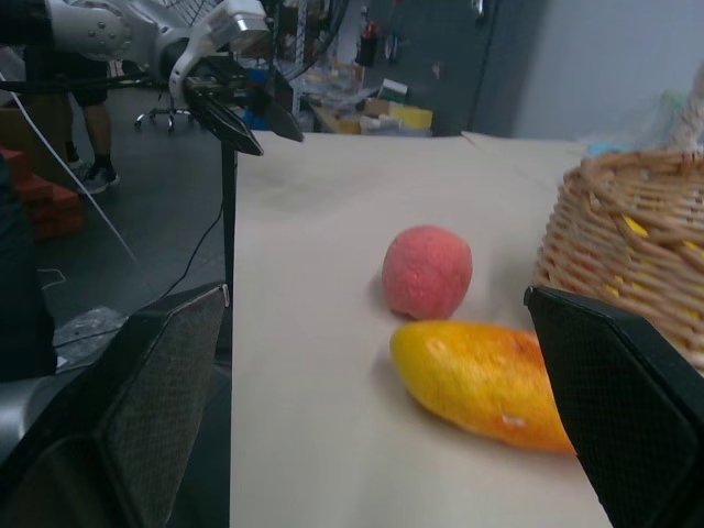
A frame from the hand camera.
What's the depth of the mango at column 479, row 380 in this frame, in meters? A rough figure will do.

0.19

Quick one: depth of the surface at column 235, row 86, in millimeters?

399

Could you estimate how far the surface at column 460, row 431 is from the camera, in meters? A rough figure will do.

0.21

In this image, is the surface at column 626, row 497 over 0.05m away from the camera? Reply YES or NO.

YES.

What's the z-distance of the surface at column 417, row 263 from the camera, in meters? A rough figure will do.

0.27

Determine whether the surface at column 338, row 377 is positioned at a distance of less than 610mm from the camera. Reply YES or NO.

YES.

